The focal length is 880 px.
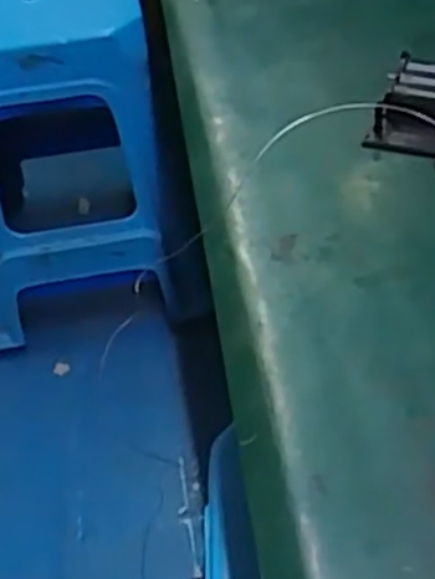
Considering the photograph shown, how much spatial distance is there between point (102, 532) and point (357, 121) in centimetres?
83.9

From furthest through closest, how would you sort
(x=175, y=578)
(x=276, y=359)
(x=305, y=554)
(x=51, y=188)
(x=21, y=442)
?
(x=51, y=188) → (x=21, y=442) → (x=175, y=578) → (x=276, y=359) → (x=305, y=554)

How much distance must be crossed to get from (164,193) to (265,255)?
2.827ft

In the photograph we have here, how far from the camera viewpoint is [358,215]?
1.518 feet

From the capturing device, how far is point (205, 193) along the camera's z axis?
493mm

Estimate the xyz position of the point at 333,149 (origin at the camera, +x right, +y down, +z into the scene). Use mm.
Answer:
(67, -80, 503)

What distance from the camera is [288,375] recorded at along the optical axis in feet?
1.28

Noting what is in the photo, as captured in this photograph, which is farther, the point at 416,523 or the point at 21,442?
the point at 21,442

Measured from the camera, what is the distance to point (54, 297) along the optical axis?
138.3cm

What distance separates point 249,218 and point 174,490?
2.720 ft

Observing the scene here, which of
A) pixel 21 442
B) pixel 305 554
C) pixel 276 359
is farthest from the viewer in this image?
pixel 21 442

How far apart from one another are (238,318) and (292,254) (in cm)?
4.9

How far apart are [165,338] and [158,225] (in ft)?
0.61

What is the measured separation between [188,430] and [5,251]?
38.1 centimetres

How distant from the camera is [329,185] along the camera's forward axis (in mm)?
479

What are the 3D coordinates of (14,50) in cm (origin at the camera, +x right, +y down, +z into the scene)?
(-25.8, -30.5, 114.0)

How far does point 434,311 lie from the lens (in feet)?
1.35

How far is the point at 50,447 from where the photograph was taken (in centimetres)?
131.6

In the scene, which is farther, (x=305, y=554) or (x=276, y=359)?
(x=276, y=359)

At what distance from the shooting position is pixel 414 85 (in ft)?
1.69

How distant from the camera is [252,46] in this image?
0.59m

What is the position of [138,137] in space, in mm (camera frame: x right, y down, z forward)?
(-111, -215, 1255)

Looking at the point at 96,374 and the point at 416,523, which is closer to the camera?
the point at 416,523
